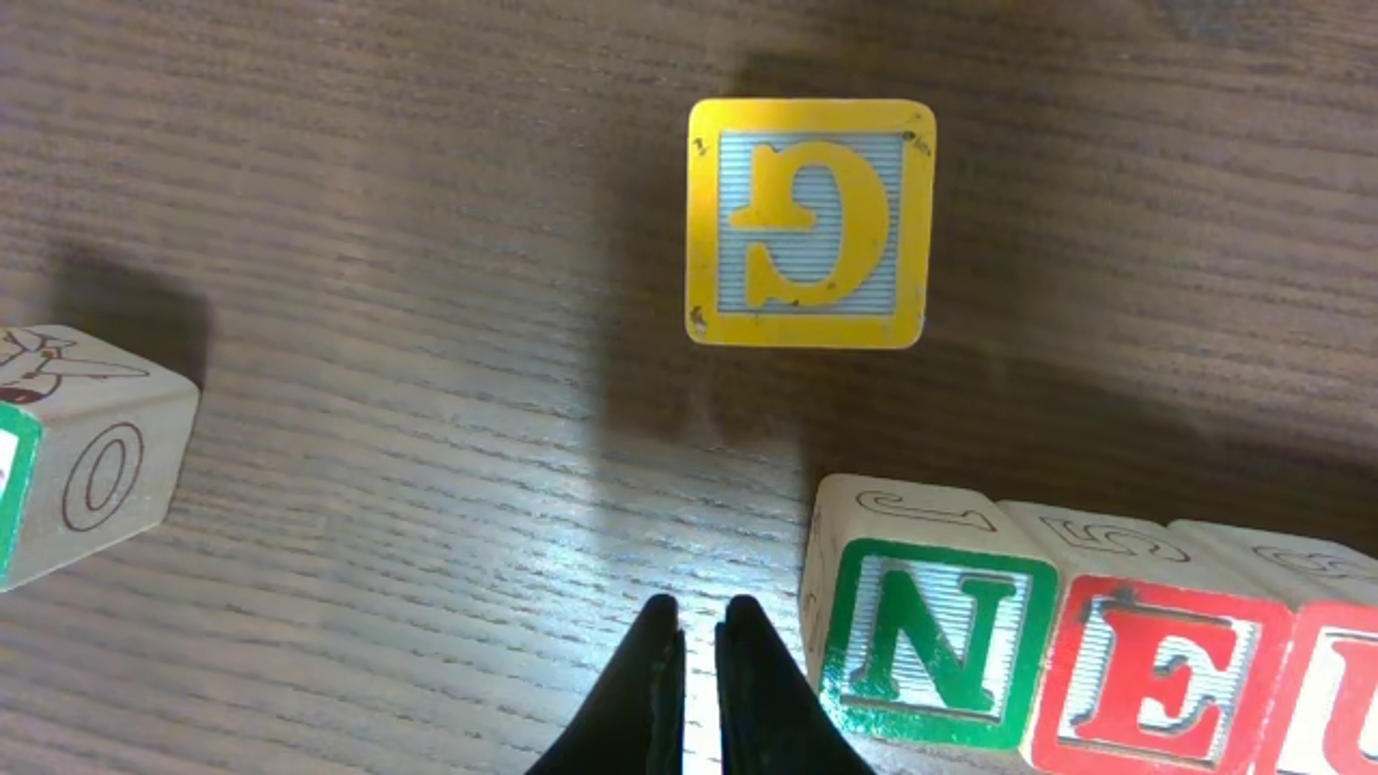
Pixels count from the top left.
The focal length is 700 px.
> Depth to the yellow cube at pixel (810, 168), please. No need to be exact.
9 cm
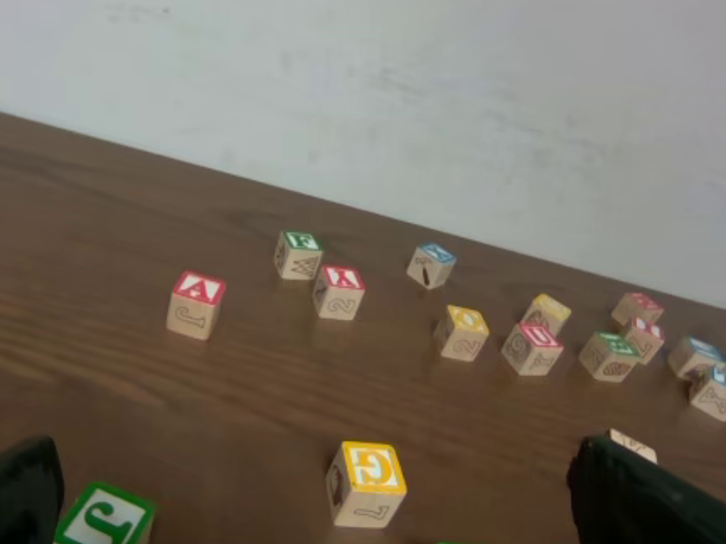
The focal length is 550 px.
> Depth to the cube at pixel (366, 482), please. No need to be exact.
27 cm
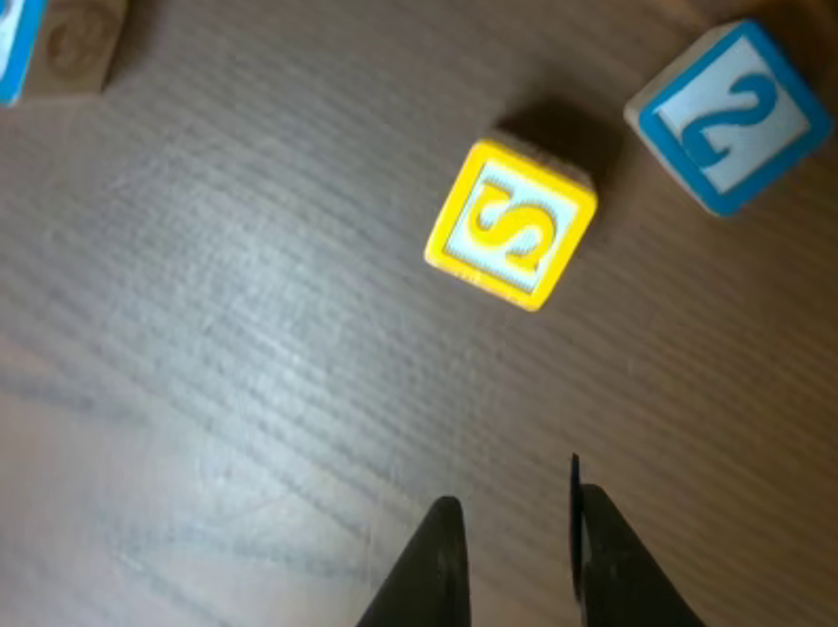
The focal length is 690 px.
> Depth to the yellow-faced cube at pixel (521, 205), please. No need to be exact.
15 cm
